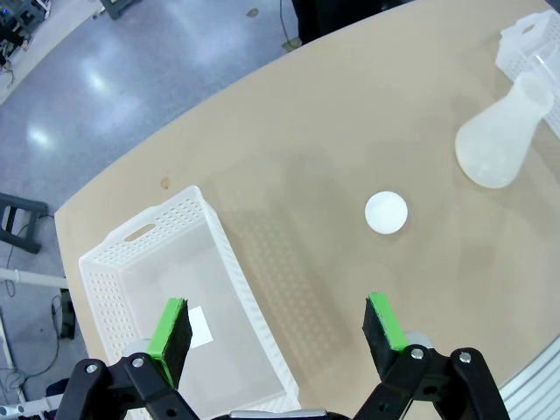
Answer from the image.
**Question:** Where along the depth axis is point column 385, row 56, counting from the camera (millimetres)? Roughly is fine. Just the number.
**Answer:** 453

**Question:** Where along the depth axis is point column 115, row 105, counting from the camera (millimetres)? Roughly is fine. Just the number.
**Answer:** 1708

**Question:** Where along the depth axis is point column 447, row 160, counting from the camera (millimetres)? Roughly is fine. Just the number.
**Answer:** 391

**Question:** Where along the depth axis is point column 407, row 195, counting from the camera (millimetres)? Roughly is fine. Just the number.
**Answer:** 391

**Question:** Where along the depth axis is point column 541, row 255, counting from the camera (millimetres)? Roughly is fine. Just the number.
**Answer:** 329

